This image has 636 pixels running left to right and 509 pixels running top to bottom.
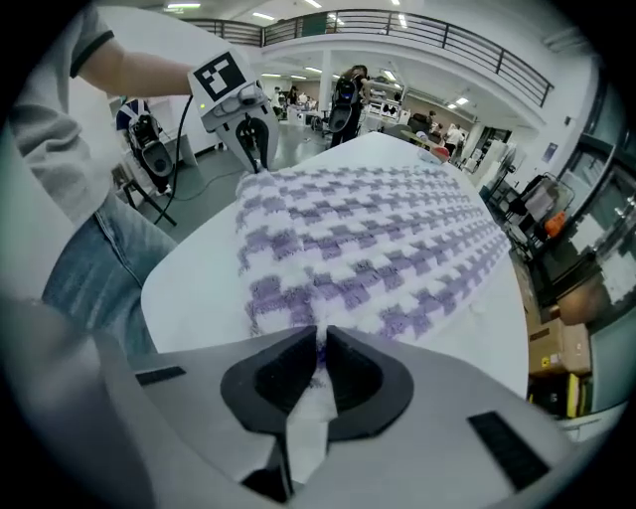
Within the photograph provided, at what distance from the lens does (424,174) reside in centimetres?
38.3

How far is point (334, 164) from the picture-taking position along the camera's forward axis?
32.6 cm

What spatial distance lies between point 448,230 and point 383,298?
215 mm

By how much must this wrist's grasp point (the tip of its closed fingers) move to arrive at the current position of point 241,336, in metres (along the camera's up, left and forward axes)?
(-0.021, 0.063, 0.008)

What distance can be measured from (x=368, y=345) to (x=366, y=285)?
0.255 feet

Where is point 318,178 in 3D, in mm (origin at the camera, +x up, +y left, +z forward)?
(142, 4, 268)

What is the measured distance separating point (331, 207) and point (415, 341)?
203mm

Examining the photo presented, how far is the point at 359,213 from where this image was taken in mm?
217

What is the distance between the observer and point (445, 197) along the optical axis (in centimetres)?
31.2

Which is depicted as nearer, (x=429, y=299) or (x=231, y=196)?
(x=429, y=299)

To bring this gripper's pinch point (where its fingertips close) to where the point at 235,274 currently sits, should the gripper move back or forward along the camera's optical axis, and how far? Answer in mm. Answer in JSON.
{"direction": "forward", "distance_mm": 43}

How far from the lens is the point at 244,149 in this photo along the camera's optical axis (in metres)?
0.200

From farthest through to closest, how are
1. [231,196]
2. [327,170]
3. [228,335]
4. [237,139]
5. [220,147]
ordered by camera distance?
[220,147] > [231,196] > [327,170] > [237,139] > [228,335]

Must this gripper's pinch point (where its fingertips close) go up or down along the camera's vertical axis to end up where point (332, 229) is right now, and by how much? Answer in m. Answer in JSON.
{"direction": "up", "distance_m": 0.084}

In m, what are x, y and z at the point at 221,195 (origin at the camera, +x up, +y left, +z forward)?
(0.718, 1.234, 1.601)

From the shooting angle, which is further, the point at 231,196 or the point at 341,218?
the point at 231,196

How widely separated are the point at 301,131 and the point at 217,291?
481.8cm

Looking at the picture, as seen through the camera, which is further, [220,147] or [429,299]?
[220,147]

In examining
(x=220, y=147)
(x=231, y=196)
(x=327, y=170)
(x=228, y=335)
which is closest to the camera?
(x=228, y=335)

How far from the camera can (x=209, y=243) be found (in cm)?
17.1

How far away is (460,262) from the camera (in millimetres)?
184

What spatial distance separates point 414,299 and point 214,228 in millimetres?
272

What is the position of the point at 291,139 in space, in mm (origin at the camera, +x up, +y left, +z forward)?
(2672, 677, 3012)

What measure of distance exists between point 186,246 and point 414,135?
2151 mm

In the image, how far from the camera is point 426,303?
0.466ft

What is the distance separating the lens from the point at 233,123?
16.6cm

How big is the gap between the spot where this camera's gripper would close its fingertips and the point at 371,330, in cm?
6.7
